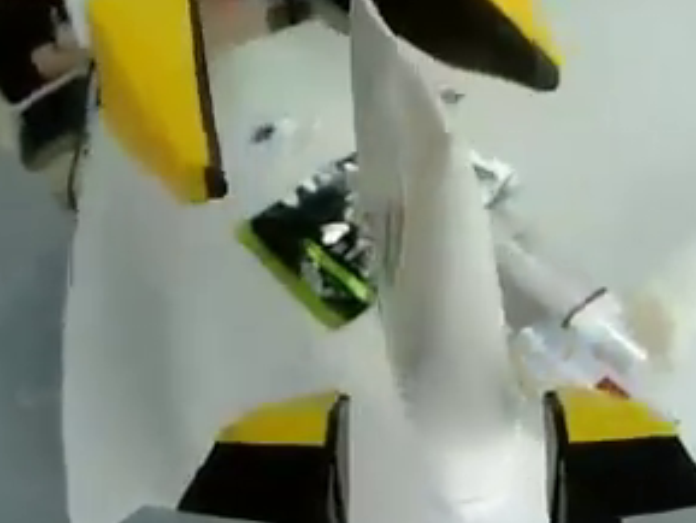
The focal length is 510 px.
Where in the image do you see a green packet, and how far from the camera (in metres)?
(307, 256), 0.309 metres

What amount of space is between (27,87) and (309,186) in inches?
52.90

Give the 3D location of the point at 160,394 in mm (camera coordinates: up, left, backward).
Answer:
(-75, 105, -264)

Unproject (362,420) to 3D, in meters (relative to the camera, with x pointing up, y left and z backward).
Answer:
(-0.074, -0.004, -0.230)

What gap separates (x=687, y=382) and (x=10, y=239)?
1.456ft

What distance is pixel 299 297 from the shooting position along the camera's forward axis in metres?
0.290

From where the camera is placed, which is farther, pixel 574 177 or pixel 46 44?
pixel 46 44

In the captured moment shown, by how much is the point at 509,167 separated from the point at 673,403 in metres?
0.195

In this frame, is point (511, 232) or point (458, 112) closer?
point (511, 232)

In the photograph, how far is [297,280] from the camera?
0.978 feet

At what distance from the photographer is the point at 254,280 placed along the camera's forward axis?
30.9 cm

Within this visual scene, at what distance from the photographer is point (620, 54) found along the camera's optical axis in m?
0.407

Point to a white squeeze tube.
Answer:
(420, 256)

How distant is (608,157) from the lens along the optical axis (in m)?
0.310

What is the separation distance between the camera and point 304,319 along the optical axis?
0.280 meters

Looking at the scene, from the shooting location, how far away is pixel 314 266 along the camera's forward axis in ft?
0.994

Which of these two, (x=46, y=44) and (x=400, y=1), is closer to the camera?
(x=400, y=1)

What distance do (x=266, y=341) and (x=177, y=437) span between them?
0.073 metres

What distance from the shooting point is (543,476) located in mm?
188
